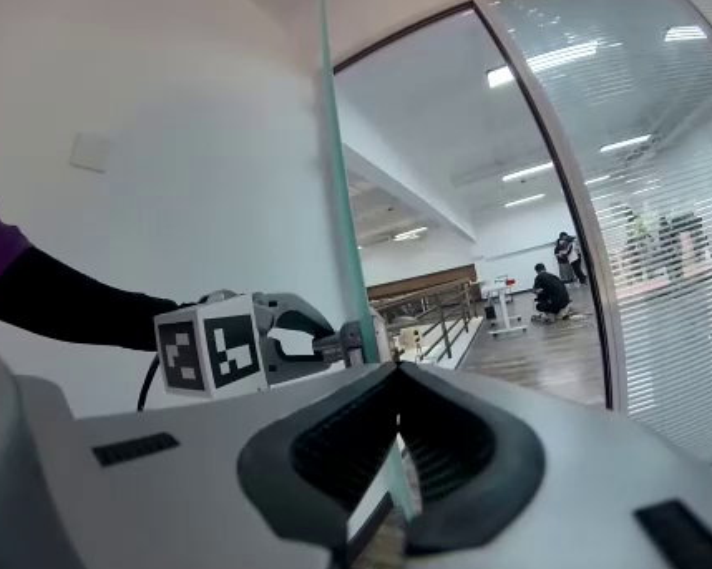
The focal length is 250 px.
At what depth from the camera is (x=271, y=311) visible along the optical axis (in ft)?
0.783

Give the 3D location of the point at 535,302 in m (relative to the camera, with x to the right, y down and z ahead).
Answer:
(2.755, 0.382, 3.324)

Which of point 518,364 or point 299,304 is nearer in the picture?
point 299,304

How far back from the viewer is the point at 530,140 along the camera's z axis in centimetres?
273.1

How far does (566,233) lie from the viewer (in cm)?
291.3

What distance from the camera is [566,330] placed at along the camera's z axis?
2.562 m

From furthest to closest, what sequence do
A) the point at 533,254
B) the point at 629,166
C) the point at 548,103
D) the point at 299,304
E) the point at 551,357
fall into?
the point at 533,254, the point at 551,357, the point at 548,103, the point at 629,166, the point at 299,304

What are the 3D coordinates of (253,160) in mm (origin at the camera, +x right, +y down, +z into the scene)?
(-366, -409, 779)

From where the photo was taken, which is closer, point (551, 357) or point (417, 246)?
point (551, 357)

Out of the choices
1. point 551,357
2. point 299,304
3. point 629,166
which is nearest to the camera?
point 299,304

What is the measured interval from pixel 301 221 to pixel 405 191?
177.5cm

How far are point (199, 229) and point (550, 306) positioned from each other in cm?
409.9

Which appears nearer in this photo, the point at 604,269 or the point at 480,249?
the point at 604,269

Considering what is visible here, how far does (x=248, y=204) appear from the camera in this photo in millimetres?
760

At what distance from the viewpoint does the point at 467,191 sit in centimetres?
353.8

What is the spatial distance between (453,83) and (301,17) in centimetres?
196.2

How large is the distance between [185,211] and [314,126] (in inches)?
30.12

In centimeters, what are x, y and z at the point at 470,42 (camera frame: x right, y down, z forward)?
(102.0, -230.9, 154.2)

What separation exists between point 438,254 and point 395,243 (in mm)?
727

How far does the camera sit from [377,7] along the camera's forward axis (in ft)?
2.573

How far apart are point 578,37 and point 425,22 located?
74.9cm

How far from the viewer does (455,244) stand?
3508mm

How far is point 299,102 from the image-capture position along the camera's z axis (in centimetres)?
98.1
